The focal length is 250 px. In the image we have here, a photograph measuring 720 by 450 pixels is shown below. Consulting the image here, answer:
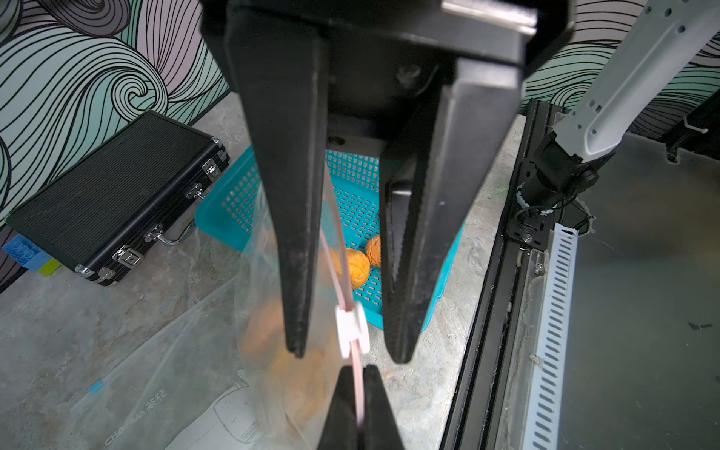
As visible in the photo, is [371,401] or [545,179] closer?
[371,401]

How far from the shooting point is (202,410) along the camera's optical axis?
339mm

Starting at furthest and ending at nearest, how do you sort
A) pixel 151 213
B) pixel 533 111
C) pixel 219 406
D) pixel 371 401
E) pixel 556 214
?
pixel 533 111
pixel 556 214
pixel 151 213
pixel 219 406
pixel 371 401

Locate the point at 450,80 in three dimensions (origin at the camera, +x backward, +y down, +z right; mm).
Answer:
(-59, -31, 21)

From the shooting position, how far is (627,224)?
47.9 centimetres

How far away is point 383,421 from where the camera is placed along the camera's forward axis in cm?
6.6

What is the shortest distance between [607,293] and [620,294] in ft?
0.066

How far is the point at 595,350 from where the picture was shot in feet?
1.238

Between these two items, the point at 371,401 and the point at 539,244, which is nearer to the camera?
the point at 371,401

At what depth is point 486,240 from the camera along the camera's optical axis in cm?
46.6

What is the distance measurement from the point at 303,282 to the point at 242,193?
1.313ft

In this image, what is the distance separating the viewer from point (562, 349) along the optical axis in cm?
37.8

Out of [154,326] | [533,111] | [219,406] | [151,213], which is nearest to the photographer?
[219,406]

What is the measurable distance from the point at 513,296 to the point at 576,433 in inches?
6.86

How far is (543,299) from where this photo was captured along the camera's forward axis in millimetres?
411

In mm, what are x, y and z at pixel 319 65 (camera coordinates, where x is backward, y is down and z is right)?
(-57, -34, -9)

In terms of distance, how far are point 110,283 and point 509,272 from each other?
66.3 cm

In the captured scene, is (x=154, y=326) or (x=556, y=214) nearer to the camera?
(x=154, y=326)

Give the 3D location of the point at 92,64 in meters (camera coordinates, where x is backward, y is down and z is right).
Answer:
(-0.449, -0.268, -0.477)

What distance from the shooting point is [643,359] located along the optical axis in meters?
0.371

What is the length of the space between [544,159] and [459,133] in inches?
17.33

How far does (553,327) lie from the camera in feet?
1.285

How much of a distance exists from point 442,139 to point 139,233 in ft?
1.725
